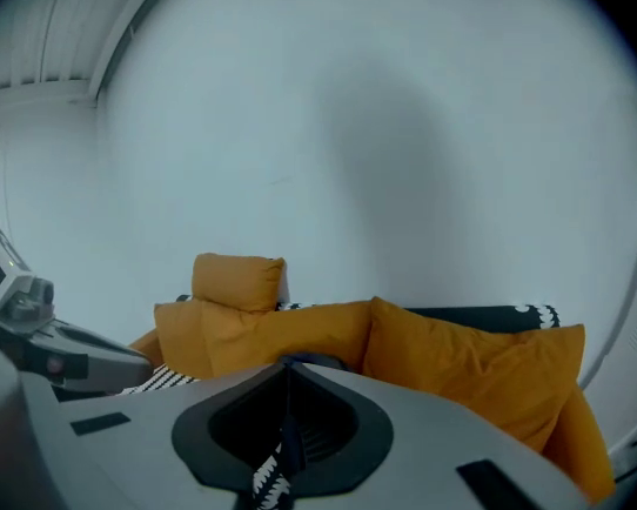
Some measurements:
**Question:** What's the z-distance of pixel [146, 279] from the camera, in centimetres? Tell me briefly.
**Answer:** Looking through the camera, pixel [146, 279] is about 89.7 cm away.

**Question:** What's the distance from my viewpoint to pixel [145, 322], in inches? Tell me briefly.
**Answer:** In this image, the depth of pixel [145, 322] is roughly 40.5 in.

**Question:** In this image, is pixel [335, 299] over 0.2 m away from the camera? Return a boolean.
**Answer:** True

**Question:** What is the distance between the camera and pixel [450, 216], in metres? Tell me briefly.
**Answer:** The estimated depth of pixel [450, 216] from the camera is 0.344 m.

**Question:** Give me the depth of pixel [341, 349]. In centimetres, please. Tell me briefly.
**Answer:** Pixel [341, 349] lies at roughly 31.7 cm from the camera.

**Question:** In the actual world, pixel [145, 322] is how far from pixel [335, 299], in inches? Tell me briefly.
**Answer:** From pixel [145, 322] to pixel [335, 299] it is 66.6 in.

